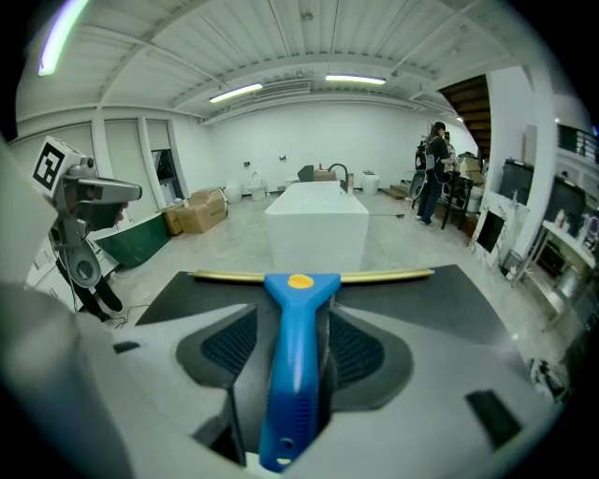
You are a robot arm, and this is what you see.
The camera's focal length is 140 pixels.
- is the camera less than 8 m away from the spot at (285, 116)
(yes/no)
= yes
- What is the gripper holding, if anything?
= It is holding a blue-handled tool with a long, thin yellowish bar across its end, like a squeegee.
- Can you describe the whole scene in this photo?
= A gripper holds a blue tool with a wide bar in a large, white-walled room with long ceiling lights. A big white block-like object stands in the middle of the floor, with cardboard boxes and a dark green tub-like object to the left. A person in dark clothes stands on the right near some cluttered furniture, and another gripper-like device with a black-and-white marker is at the left.
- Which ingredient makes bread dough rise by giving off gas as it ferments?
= Yeast
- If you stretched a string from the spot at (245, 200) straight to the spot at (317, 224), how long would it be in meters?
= 3.65
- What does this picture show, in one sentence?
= It shows a fisheye view from a gripper holding a blue squeegee-like tool in a bright, white room with a large white object in the middle and a person standing in the background.
